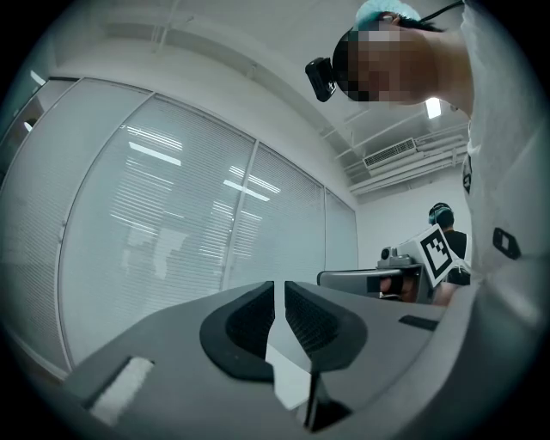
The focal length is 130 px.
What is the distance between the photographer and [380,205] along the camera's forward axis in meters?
1.995

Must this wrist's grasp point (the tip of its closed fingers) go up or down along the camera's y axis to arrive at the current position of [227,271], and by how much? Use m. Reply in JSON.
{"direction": "down", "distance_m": 0.274}

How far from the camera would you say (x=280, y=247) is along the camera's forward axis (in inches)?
42.10

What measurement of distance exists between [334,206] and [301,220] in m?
0.784

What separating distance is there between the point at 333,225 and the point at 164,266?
1.738 metres

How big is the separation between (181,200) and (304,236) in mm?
1075

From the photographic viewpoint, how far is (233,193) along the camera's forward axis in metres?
0.929

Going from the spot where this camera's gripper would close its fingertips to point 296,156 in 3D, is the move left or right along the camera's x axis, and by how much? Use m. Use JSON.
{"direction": "right", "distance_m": 0.239}

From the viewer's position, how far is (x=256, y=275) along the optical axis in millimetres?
884

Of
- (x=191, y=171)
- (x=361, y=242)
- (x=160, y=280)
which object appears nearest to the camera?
(x=160, y=280)

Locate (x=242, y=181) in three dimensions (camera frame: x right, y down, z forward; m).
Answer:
(-0.259, -0.300, 0.989)

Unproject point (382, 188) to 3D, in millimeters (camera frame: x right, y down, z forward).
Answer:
(2064, -595, 2046)

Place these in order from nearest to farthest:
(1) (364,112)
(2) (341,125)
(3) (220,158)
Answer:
(3) (220,158), (1) (364,112), (2) (341,125)

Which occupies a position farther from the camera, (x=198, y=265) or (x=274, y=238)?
(x=274, y=238)

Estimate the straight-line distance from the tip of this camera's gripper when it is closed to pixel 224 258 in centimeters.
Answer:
78.5

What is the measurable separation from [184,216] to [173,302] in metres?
0.511

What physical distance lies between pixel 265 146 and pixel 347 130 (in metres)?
1.601

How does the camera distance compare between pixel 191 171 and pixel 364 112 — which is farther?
pixel 364 112

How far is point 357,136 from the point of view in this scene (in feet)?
6.055

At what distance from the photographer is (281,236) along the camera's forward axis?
43.26 inches

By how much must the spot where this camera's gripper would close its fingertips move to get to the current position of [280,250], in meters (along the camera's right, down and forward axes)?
(0.034, 0.205, 0.950)

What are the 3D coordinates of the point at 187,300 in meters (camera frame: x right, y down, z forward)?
(-0.508, 0.469, 0.595)

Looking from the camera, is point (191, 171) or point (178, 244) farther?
point (191, 171)

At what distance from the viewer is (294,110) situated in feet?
5.827

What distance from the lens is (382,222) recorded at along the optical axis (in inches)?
73.86

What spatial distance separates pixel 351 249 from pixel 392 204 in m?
1.144

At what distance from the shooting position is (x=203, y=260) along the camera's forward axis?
0.712m
